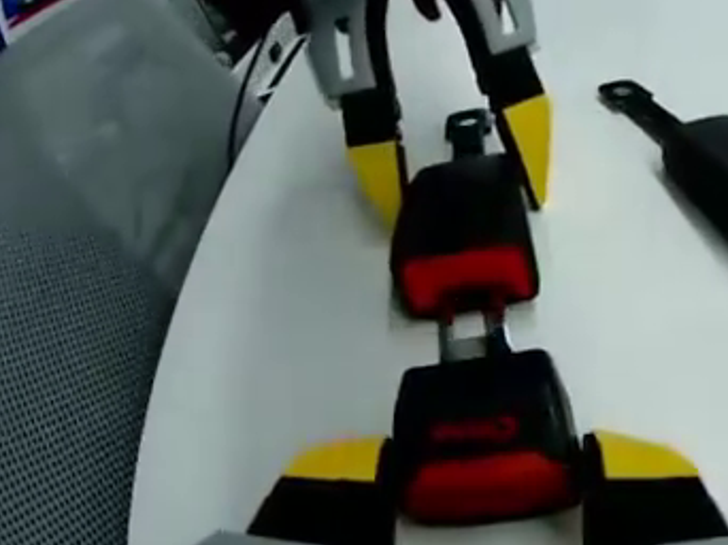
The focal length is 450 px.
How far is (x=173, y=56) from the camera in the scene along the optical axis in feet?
1.074

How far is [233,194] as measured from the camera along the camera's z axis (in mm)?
286

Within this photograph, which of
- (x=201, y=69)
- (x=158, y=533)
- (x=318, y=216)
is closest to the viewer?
(x=158, y=533)

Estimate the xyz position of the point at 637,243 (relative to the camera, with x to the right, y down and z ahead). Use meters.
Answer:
(0.107, -0.011, 0.154)

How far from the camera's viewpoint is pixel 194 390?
7.27 inches

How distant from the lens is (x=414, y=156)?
246mm

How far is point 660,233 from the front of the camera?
0.503 ft

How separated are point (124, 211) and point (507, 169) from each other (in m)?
0.240

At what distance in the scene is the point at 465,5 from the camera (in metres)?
0.162

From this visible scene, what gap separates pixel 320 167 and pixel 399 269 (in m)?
0.137

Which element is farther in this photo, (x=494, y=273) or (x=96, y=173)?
(x=96, y=173)

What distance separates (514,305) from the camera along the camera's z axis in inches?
6.19

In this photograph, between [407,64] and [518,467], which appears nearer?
[518,467]

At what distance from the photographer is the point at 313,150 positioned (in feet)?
0.953

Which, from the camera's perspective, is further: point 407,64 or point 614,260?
point 407,64

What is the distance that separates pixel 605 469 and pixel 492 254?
8.1cm

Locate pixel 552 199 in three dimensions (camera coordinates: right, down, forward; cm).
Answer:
(8.4, -3.3, 18.7)

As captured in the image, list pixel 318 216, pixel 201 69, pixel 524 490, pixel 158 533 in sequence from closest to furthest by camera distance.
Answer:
pixel 524 490 → pixel 158 533 → pixel 318 216 → pixel 201 69

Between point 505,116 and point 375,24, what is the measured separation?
0.070 meters

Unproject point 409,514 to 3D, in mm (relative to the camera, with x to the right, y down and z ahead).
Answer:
(9, 67, 113)

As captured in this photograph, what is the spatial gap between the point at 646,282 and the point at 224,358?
0.577 feet

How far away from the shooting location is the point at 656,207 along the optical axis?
0.532ft

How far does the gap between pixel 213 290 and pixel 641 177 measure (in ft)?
0.716
